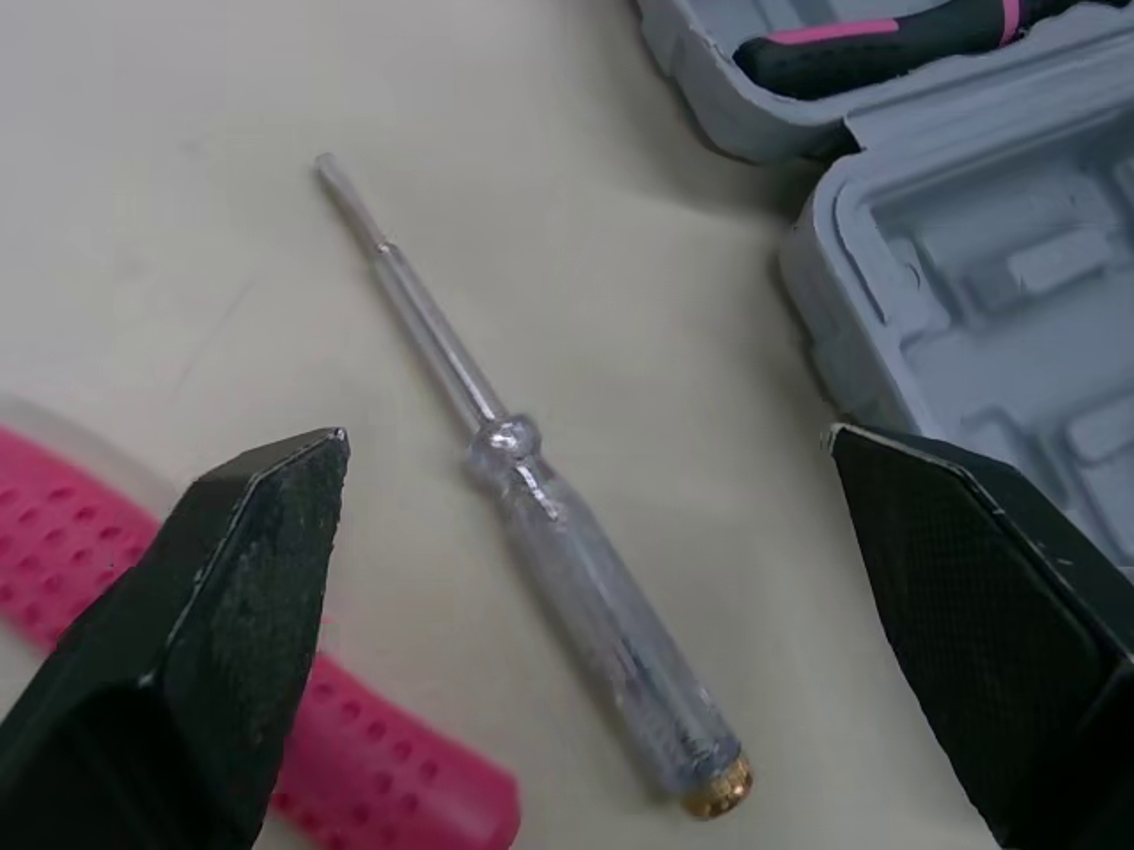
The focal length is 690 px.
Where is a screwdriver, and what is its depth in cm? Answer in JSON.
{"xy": [683, 739], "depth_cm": 11.0}
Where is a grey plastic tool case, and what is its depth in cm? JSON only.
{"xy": [959, 255], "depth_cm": 13.5}
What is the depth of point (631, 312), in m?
0.129
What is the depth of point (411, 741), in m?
0.098
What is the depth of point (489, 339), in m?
0.126
